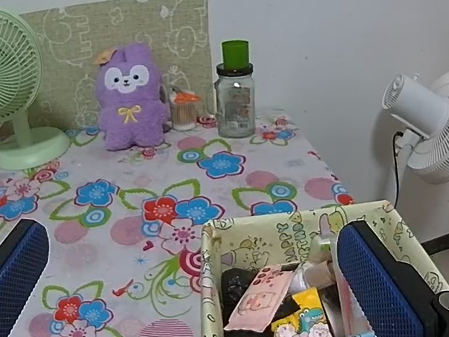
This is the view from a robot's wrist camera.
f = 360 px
- If the white floor fan and the purple plush rabbit exchange spots in this image, where does the purple plush rabbit sit relative to the white floor fan, right or left?
= right
- Packing a shelf left to right in the order shown in the photo, does the white floor fan go in after or before the purple plush rabbit?
= after
